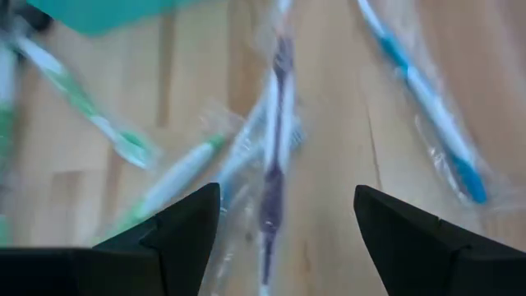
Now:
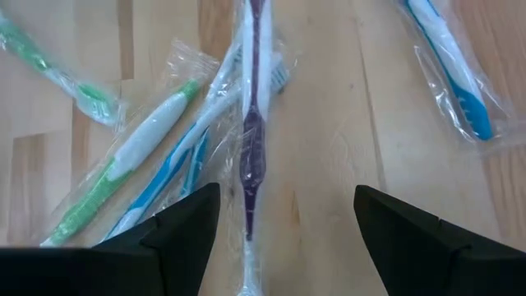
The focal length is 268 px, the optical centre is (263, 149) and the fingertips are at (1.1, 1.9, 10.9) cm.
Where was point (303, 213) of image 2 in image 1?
[313, 260]
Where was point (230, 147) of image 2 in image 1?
[251, 196]
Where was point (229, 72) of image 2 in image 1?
[253, 128]
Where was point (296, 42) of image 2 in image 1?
[313, 108]
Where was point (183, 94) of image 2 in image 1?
[211, 146]
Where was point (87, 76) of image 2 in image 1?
[127, 122]
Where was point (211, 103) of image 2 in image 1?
[236, 154]
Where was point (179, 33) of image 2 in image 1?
[212, 92]
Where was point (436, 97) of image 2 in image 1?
[435, 163]
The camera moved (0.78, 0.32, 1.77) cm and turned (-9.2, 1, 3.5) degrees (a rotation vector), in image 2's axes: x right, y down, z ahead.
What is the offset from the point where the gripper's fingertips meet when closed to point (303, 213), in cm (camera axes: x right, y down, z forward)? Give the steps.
In image 1: (313, 260)
Lens distortion: small
Corrected for the turn = (313, 260) rotated by (9.2, -1, -3.5) degrees = (311, 209)
Parallax in x = 311 - 303 = 8 px, too small to triangulate
Depth ≈ 12.9 cm
Right of the camera = (x - centre x) × depth / focal length = (303 - 263) × 12.9 / 268 = 1.9 cm
Down from the camera = (y - centre y) × depth / focal length = (213 - 149) × 12.9 / 268 = 3.1 cm
From the fingertips = (right, down, depth) - fingertips = (1.9, 3.1, 12.9) - (1.1, 1.9, 10.9) = (0.8, 1.2, 2.0) cm
Would the fingertips close on that exact spot? no
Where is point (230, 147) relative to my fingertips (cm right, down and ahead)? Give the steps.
In image 1: (251, 196)
Lens distortion: small
Corrected for the turn = (251, 196) rotated by (9.2, -1, -3.5) degrees = (248, 153)
Parallax in x = 248 - 230 = 18 px
Pixels from centre = 248 - 263 = -15 px
Depth = (focal length × move right - pixels from centre × move ahead) / parallax = (268 × 0.78 - (-15) × 1.77) / 18 = (209.04 - (-26.55)) / 18 = 235.59 / 18 = 13.1 cm
Right of the camera = (x - centre x) × depth / focal length = (230 - 263) × 13.1 / 268 = -1.6 cm
Down from the camera = (y - centre y) × depth / focal length = (147 - 149) × 13.1 / 268 = -0.1 cm
From the fingertips = (right, down, depth) - fingertips = (-1.6, -0.1, 13.1) - (1.1, 1.9, 10.9) = (-2.7, -2.0, 2.2) cm
Would the fingertips close on that exact spot? no
